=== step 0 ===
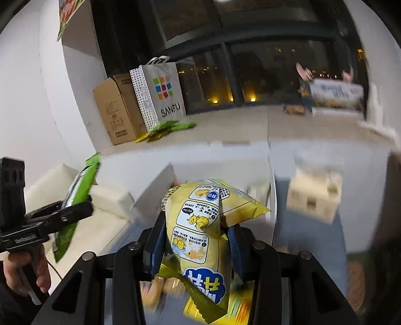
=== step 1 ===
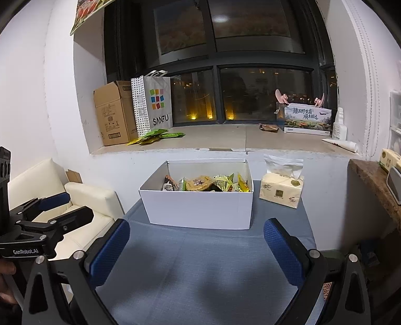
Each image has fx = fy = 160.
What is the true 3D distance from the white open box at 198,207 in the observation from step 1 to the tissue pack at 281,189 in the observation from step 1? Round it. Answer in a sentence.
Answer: A straight line from the white open box at 198,207 in the observation from step 1 to the tissue pack at 281,189 in the observation from step 1 would be 25 centimetres long.
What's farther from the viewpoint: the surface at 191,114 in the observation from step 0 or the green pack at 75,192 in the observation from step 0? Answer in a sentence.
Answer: Between the surface at 191,114 in the observation from step 0 and the green pack at 75,192 in the observation from step 0, the more distant from the lens is the surface at 191,114 in the observation from step 0.
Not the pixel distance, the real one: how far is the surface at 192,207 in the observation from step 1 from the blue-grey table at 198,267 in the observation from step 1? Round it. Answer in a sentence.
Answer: A straight line from the surface at 192,207 in the observation from step 1 to the blue-grey table at 198,267 in the observation from step 1 would be 14 centimetres long.
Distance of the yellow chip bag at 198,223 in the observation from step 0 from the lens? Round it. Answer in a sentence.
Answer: Relative to the camera, the yellow chip bag at 198,223 in the observation from step 0 sits at a depth of 9 centimetres.
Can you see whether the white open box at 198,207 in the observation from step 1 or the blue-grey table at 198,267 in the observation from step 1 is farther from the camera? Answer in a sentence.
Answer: Ranking the white open box at 198,207 in the observation from step 1 and the blue-grey table at 198,267 in the observation from step 1 by depth, the farther comes out as the white open box.
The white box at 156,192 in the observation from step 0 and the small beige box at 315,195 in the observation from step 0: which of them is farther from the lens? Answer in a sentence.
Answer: Of the white box at 156,192 in the observation from step 0 and the small beige box at 315,195 in the observation from step 0, the one with the larger depth is the white box.
